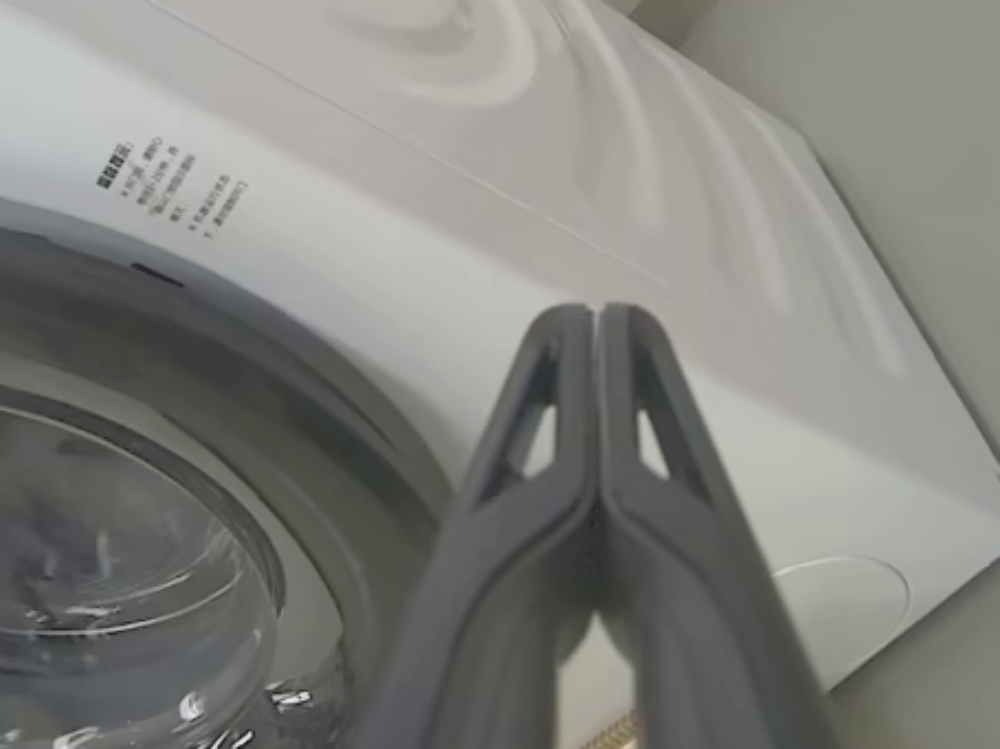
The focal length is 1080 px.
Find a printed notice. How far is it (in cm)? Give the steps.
Location: (152, 176)
Opposite edges: (113, 151), (231, 216)
Size in pixels = √((231 − 113)² + (216 − 151)²) = 135 px
Actual size ≈ 4.7 cm
Distance from the camera = focal length × actual size / size in pixels = 1080 × 4.7 / 135 = 37.6 cm
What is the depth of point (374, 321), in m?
0.433
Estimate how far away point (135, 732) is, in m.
0.572
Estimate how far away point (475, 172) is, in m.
0.486
